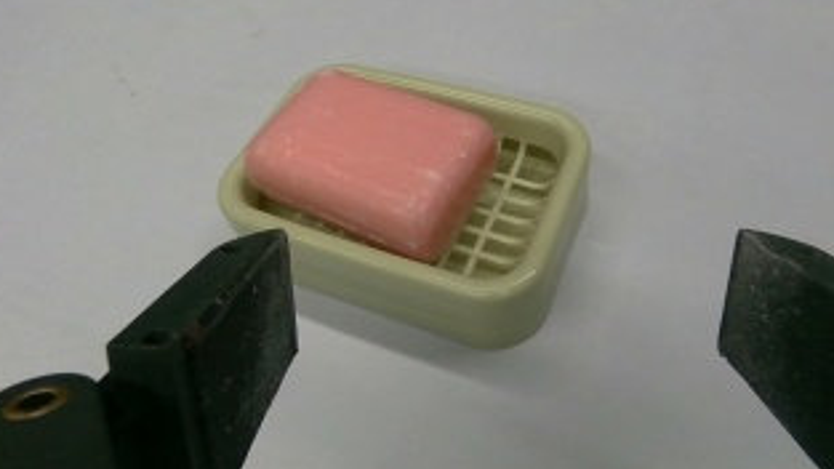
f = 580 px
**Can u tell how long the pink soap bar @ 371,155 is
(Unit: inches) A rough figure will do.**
3 inches

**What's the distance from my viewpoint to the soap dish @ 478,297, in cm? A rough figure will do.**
17 centimetres

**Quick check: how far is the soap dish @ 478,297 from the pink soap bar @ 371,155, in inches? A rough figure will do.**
2 inches

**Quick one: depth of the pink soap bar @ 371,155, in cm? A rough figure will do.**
19 centimetres

